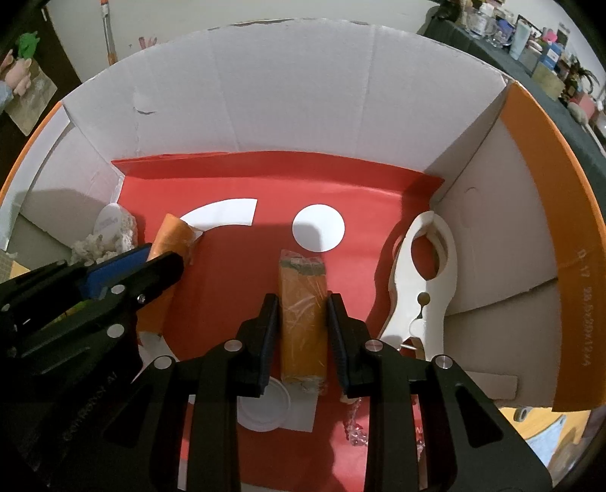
In this image, the depth of the spot at (267, 221) is roughly 15 cm.
In this image, the spot at (302, 397) is behind the spot at (227, 84) by roughly 2 cm.
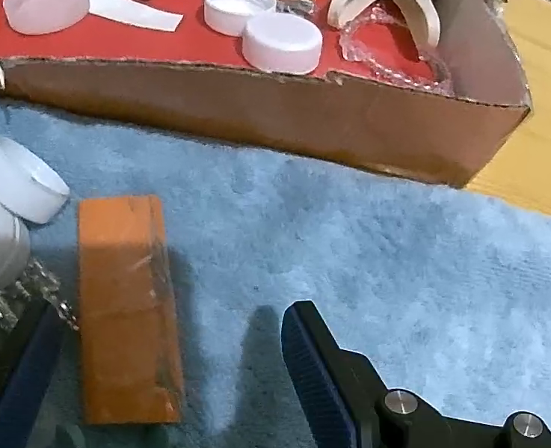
In this image, the depth of the spot at (524, 98) is roughly 13 cm.
